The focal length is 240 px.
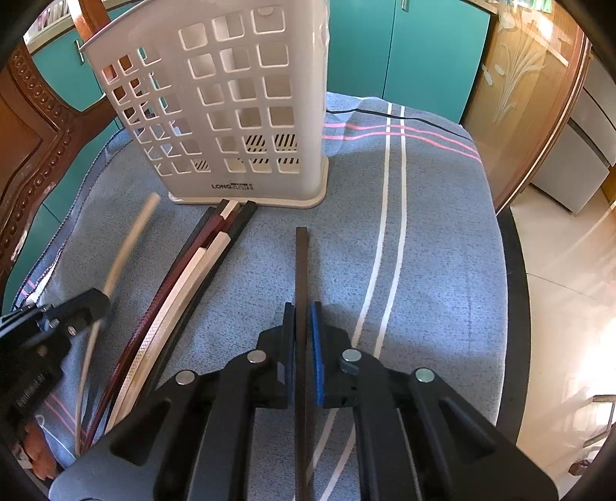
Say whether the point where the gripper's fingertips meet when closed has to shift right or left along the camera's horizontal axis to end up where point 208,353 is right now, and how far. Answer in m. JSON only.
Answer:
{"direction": "left", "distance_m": 0.054}

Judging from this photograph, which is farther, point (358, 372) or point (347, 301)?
point (347, 301)

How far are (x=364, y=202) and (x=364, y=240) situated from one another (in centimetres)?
3.0

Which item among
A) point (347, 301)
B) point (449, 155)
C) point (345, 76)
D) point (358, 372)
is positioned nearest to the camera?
point (358, 372)

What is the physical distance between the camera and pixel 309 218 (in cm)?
15.5

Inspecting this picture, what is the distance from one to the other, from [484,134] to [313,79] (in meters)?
1.020

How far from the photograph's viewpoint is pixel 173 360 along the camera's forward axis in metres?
0.112

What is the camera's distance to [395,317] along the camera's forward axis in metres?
0.118

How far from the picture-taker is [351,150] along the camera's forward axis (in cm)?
18.3

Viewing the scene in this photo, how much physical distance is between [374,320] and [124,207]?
22.3 cm

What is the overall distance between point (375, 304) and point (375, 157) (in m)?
0.116

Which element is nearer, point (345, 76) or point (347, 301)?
point (347, 301)

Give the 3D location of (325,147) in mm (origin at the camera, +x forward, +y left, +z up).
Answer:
(191, -18, 89)

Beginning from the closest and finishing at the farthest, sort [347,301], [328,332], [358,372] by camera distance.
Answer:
1. [358,372]
2. [328,332]
3. [347,301]

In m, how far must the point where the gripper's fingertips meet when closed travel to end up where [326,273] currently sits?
0.027

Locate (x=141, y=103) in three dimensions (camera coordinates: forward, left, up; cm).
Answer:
(9.2, 9.3, 8.5)

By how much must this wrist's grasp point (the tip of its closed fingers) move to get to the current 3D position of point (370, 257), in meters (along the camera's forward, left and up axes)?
(0.007, -0.038, 0.032)

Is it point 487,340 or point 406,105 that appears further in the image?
point 406,105

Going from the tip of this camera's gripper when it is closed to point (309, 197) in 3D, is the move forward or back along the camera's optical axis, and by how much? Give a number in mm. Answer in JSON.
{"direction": "forward", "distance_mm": 30}

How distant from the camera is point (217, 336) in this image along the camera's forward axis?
0.392 feet

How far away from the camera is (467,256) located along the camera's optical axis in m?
0.125

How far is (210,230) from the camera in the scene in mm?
143

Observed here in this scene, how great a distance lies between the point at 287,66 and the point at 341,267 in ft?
0.358

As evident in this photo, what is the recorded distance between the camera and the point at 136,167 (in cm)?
18.9

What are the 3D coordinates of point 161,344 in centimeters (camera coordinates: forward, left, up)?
(11.3, 8.4, -5.5)

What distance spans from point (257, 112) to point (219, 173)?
5.4cm

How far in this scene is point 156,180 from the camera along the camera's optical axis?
7.29 inches
